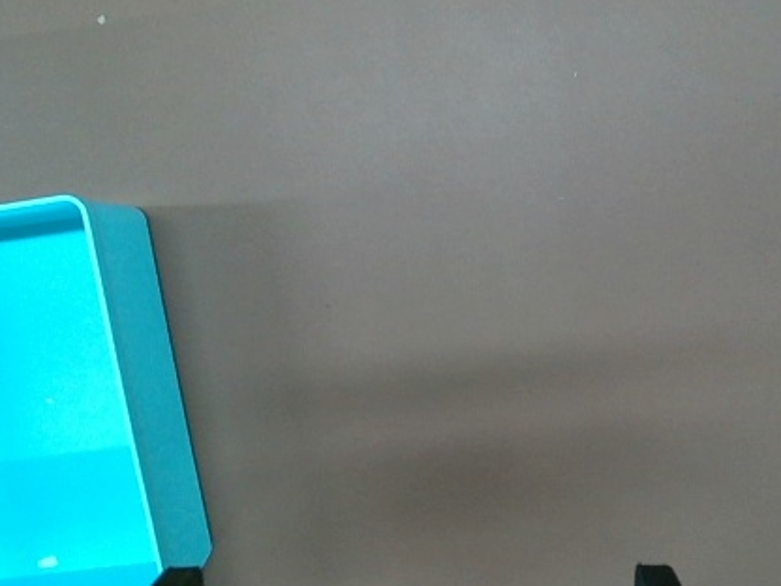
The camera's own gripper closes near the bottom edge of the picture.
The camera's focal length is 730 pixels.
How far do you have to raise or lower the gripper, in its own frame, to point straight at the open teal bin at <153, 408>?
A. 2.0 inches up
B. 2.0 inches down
B
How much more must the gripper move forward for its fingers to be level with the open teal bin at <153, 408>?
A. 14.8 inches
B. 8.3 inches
A
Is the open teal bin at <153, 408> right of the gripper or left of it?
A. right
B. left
B
